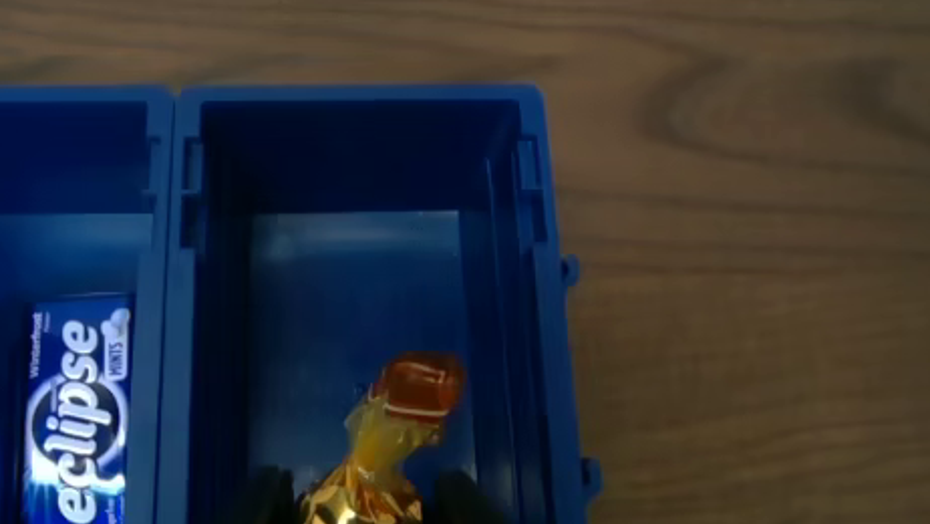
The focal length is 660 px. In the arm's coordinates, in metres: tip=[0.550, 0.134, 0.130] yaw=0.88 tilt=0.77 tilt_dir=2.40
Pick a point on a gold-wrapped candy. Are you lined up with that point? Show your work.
Gold-wrapped candy: at (379, 474)
Spot straight below the gripper: (372, 470)
Gap right in the picture ≈ -0.001 m
Gap up in the picture ≈ -0.001 m
Picture right, in the arm's axes = (cos(yaw), sin(yaw)) = (cos(0.88), sin(0.88)) = (0.637, 0.771)
Picture up, in the arm's axes = (-sin(yaw), cos(yaw)) = (-0.771, 0.637)
Move = gap right · picture right + gap up · picture up = -0.001 · (0.637, 0.771) + (-0.001) · (-0.771, 0.637) = (0.000, -0.001) m
New position = tip + move = (0.550, 0.134) + (0.000, -0.001) = (0.550, 0.133) m
Length of the move = √(0.000² + (-0.001)²) = 0.001 m
Lined up (within 0.02 m)? 0.001 < 0.02, so yes
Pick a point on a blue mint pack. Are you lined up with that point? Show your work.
Blue mint pack: at (67, 428)
Spot straight below the gripper: (372, 470)
Gap right in the picture ≈ -0.087 m
Gap up in the picture ≈ 0.007 m
Picture right, in the arm's axes = (cos(yaw), sin(yaw)) = (cos(0.88), sin(0.88)) = (0.637, 0.771)
Picture up, in the arm's axes = (-sin(yaw), cos(yaw)) = (-0.771, 0.637)
Move = gap right · picture right + gap up · picture up = -0.087 · (0.637, 0.771) + 0.007 · (-0.771, 0.637) = (-0.061, -0.063) m
New position = tip + move = (0.550, 0.134) + (-0.061, -0.063) = (0.489, 0.071) m
Length of the move = √((-0.061)² + (-0.063)²) = 0.088 m
Lined up (within 0.02 m)? 0.088 ≥ 0.02, so no
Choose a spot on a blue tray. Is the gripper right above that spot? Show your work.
Blue tray: at (357, 103)
Spot straight below the gripper: (372, 470)
Gap right in the picture ≈ -0.004 m
Gap up in the picture ≈ 0.094 m
Picture right, in the arm's axes = (cos(yaw), sin(yaw)) = (cos(0.88), sin(0.88)) = (0.637, 0.771)
Picture up, in the arm's axes = (-sin(yaw), cos(yaw)) = (-0.771, 0.637)
Move = gap right · picture right + gap up · picture up = -0.004 · (0.637, 0.771) + 0.094 · (-0.771, 0.637) = (-0.075, 0.057) m
New position = tip + move = (0.550, 0.134) + (-0.075, 0.057) = (0.475, 0.191) m
Length of the move = √((-0.075)² + 0.057²) = 0.094 m
Lined up (within 0.02 m)? 0.094 ≥ 0.02, so no
